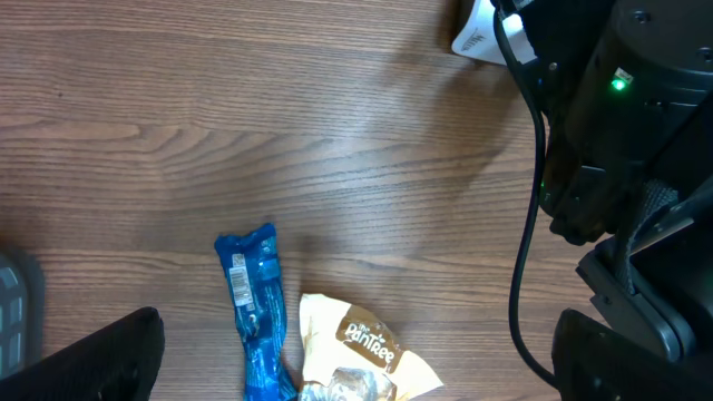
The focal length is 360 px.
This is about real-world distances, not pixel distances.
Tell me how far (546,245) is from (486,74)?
20.5 cm

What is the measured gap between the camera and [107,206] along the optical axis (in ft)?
1.148

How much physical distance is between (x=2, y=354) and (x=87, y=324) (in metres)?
0.068

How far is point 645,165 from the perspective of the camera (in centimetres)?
15.4

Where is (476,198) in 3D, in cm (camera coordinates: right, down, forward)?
(12.8, -0.3, 39.7)

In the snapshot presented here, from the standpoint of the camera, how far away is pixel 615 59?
0.137m

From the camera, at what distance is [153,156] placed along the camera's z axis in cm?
35.2

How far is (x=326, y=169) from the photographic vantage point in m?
0.375

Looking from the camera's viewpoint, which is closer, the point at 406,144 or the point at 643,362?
the point at 643,362

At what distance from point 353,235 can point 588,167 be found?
0.809 feet

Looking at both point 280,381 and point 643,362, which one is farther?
point 280,381

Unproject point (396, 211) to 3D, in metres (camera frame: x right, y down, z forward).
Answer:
(0.039, 0.010, 0.387)

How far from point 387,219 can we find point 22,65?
1.234 feet

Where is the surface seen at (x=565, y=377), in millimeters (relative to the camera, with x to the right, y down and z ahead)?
(51, 44, 89)

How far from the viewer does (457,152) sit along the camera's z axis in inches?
15.39

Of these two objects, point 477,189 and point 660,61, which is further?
point 477,189

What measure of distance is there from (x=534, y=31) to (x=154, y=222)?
362 millimetres

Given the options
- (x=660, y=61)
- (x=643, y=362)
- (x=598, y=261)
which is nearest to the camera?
(x=643, y=362)

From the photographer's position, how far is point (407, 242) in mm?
391

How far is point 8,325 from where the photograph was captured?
29.7 centimetres

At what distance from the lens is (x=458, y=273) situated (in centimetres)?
40.1

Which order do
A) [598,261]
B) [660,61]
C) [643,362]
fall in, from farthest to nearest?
[598,261]
[660,61]
[643,362]

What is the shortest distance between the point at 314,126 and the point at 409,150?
102 millimetres
